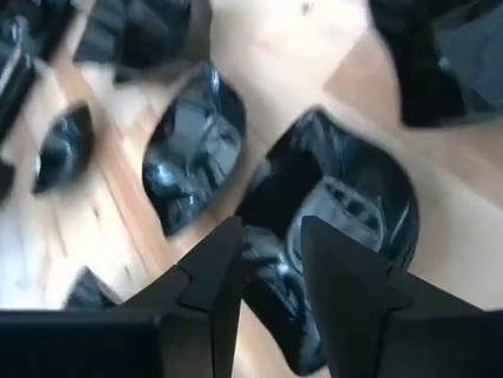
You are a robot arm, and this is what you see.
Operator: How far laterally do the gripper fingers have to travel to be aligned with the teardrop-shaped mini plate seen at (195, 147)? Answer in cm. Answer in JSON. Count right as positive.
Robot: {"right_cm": -3.7}
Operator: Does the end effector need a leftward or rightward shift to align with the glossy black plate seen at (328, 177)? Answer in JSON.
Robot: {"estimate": "right"}
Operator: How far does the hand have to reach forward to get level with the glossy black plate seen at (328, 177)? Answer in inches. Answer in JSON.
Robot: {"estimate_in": 1.9}
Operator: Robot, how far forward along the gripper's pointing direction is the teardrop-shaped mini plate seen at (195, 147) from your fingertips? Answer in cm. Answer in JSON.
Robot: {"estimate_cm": 12.9}
